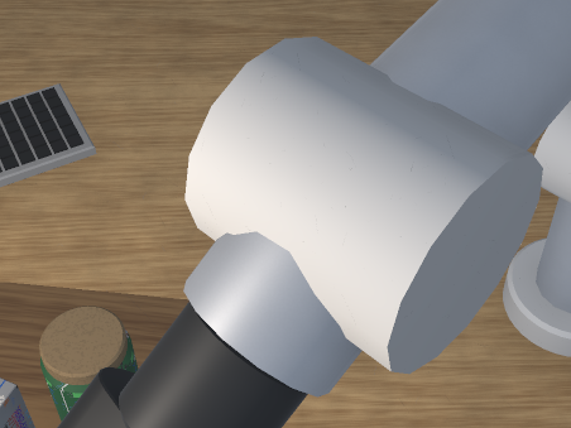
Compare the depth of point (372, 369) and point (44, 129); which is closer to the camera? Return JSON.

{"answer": "point (372, 369)"}

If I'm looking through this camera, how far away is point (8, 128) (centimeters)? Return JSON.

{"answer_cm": 105.0}

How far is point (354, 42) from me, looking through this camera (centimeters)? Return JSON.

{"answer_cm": 117.9}

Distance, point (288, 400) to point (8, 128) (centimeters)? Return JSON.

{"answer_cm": 78.9}

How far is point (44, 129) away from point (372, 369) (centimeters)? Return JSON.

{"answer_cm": 47.9}

